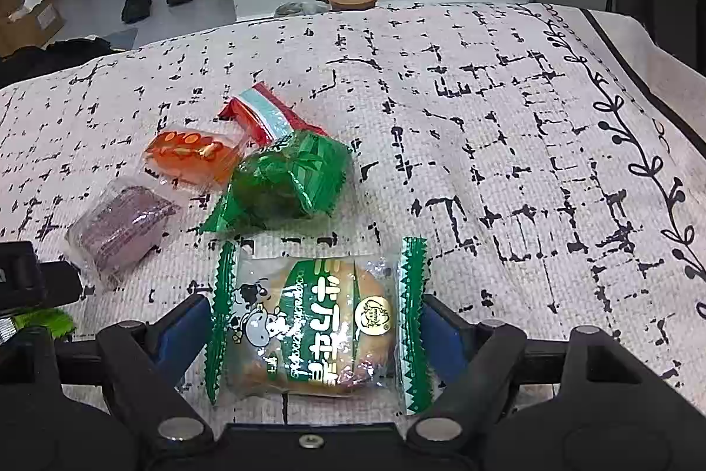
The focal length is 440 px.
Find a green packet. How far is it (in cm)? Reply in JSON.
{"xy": [293, 179], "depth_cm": 16.3}
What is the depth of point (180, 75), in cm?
29.6
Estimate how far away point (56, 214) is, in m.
0.221
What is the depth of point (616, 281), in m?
0.141
